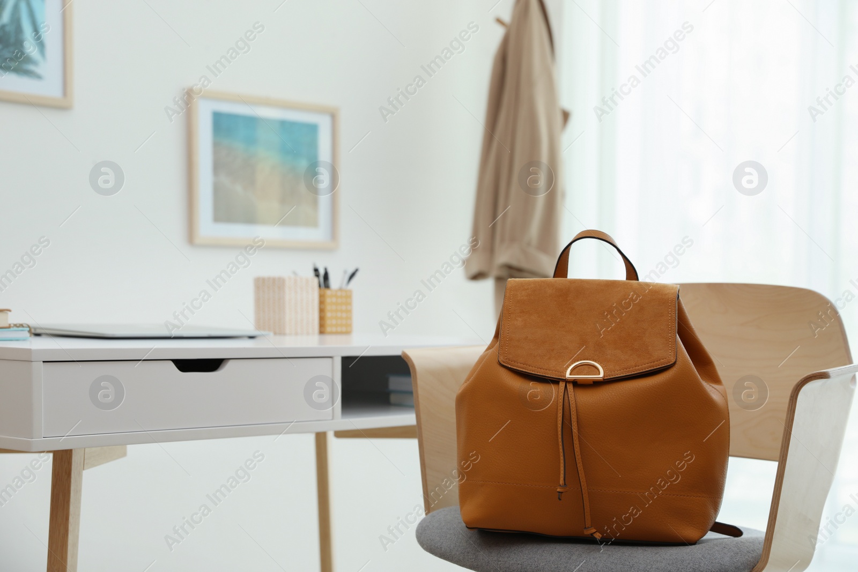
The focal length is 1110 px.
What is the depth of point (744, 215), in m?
1.894
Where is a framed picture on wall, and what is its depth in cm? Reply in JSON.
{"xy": [263, 171], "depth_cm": 217.9}
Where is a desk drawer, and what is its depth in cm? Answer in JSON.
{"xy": [178, 394], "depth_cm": 142.8}
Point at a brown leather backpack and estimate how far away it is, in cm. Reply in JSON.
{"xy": [594, 413], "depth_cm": 119.0}
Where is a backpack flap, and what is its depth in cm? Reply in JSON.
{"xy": [587, 327], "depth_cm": 123.7}
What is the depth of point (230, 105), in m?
2.150
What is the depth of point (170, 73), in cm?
208.6
